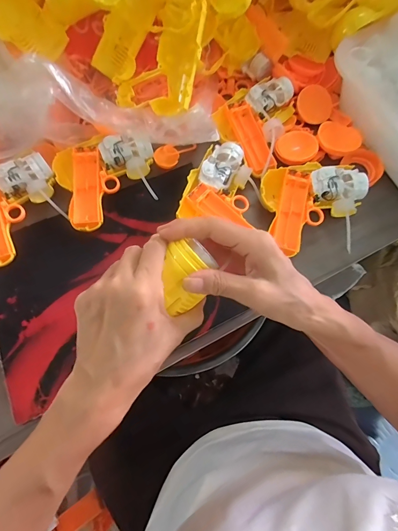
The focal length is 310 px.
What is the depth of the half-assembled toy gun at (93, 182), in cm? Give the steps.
Endpoints: (52, 169), (150, 169)
Physical size ≈ 13.2 cm
Size in the image = 150 − 52 = 98 px
Distance from the camera = focal length × physical size / size in the image = 310 × 13.2 / 98 = 41.8 cm
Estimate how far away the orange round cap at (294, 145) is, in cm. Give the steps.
Endpoints: (274, 147), (319, 147)
Physical size ≈ 6.4 cm
Size in the image = 319 − 274 = 45 px
Distance from the camera = focal length × physical size / size in the image = 310 × 6.4 / 45 = 44.1 cm
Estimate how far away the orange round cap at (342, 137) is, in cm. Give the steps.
Endpoints: (317, 139), (362, 139)
Physical size ≈ 6.4 cm
Size in the image = 362 − 317 = 45 px
Distance from the camera = focal length × physical size / size in the image = 310 × 6.4 / 45 = 44.1 cm
